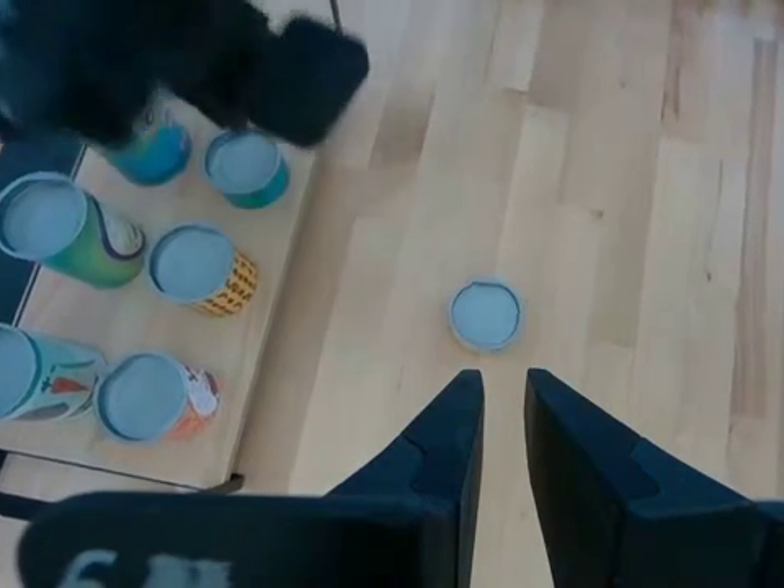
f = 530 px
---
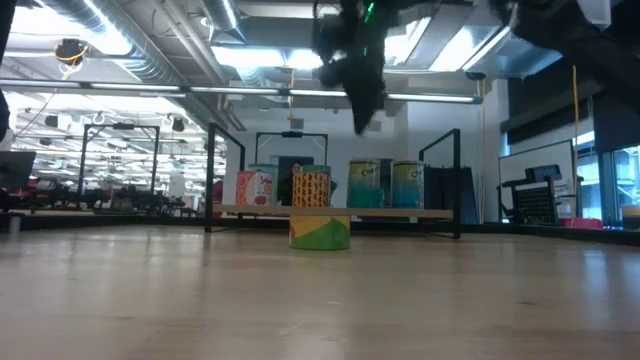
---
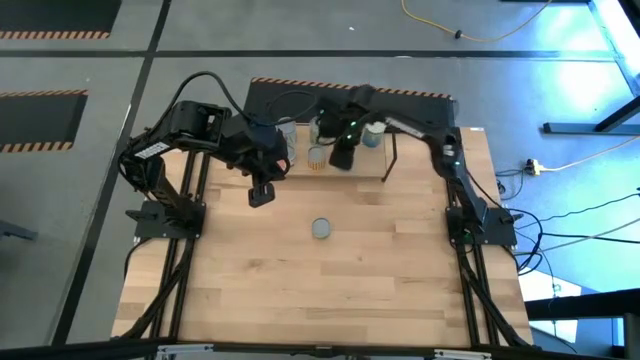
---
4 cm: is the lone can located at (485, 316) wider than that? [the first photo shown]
yep
